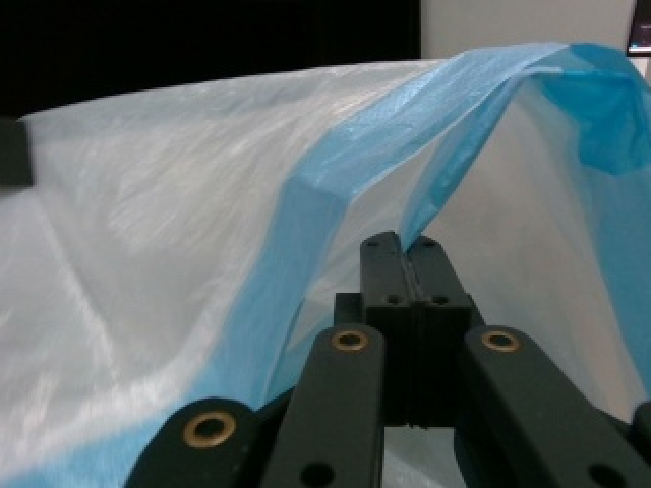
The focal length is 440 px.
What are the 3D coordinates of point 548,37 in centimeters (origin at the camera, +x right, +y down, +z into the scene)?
(78.9, -73.2, 150.2)

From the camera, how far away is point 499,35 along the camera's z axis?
1.599 m

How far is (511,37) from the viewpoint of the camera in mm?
1575

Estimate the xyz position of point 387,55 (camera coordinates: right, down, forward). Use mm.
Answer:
(206, -618, 1437)

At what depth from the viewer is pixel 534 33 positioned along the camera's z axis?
1.525 meters

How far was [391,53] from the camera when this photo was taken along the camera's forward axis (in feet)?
4.678

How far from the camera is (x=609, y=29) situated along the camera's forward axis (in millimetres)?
1384

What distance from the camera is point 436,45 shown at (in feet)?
5.786

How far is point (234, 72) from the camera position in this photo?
4.476 ft

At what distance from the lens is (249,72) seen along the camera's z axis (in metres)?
1.400

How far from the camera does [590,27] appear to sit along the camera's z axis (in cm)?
141.1
